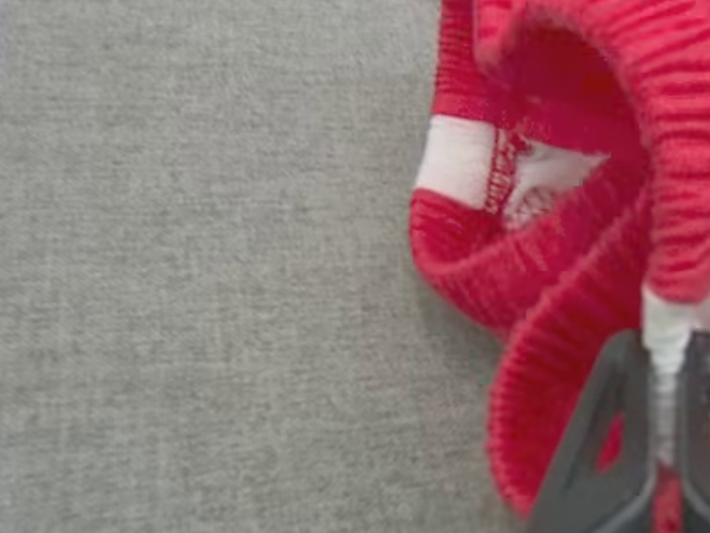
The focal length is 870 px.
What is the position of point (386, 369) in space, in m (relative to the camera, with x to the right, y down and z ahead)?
(0.006, 0.018, 0.156)

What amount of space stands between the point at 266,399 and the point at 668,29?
3.48 inches

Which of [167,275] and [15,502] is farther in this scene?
[167,275]

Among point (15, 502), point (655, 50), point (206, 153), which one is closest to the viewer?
point (655, 50)

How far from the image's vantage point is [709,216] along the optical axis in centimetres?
9.7

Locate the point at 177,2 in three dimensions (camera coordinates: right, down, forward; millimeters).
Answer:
(-39, -62, 228)

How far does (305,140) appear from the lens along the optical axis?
0.641ft

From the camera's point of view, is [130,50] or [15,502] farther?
[130,50]

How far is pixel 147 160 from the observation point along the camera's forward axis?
0.19 m

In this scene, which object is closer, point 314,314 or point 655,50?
point 655,50

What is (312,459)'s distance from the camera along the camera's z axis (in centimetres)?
14.6

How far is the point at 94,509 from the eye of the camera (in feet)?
0.47

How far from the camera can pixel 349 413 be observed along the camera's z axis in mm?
151

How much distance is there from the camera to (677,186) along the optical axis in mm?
98

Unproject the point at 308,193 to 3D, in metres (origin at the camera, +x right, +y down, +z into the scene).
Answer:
(-0.008, -0.014, 0.184)

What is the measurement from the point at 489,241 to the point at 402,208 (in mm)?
26

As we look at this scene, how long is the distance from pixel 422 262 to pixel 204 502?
52 millimetres

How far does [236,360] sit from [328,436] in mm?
21

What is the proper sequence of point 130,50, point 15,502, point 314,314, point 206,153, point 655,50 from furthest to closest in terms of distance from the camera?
point 130,50
point 206,153
point 314,314
point 15,502
point 655,50

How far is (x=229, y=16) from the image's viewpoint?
225 millimetres

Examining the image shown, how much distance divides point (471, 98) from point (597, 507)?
113 millimetres

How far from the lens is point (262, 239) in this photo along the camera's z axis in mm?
176

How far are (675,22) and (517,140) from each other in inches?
2.29
